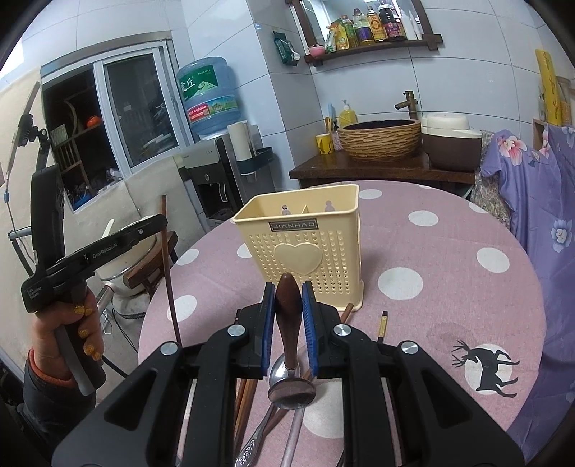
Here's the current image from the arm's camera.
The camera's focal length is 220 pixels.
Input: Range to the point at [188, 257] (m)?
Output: 0.531 m
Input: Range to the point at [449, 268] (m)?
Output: 0.282 m
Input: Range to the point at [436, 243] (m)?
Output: 0.339 m
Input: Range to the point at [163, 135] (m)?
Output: 1.001 m
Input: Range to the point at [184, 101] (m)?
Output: 0.841 m
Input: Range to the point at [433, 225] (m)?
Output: 0.386 m
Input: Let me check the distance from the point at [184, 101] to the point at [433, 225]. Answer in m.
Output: 1.102 m
